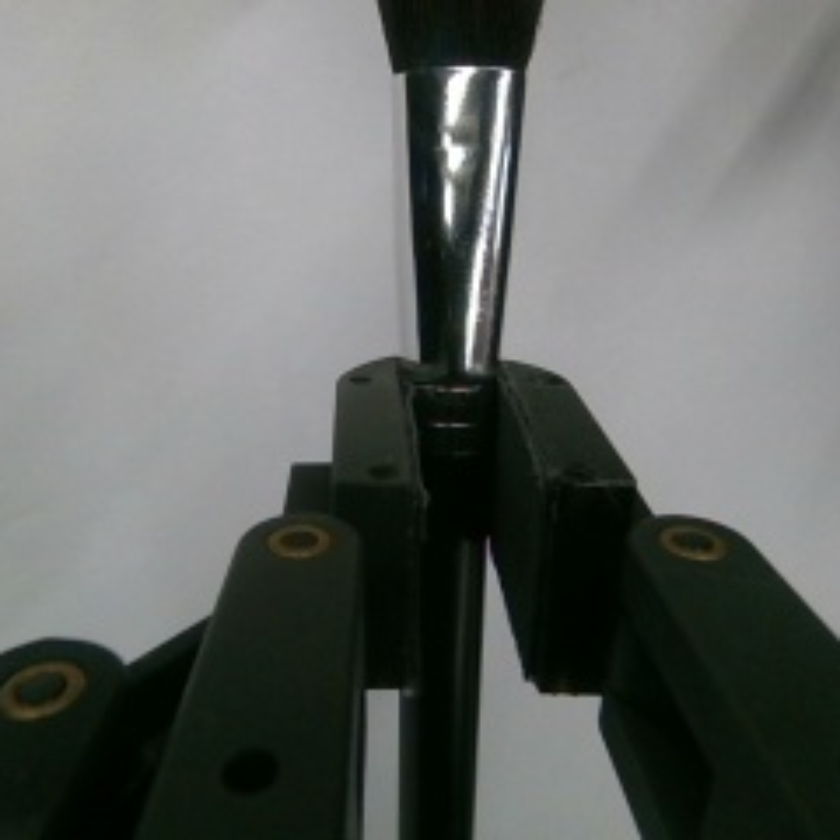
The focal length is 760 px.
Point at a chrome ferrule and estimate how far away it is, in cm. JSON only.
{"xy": [456, 99], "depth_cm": 7.7}
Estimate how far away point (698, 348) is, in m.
0.24
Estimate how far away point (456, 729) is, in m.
0.10
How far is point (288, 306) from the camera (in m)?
0.19
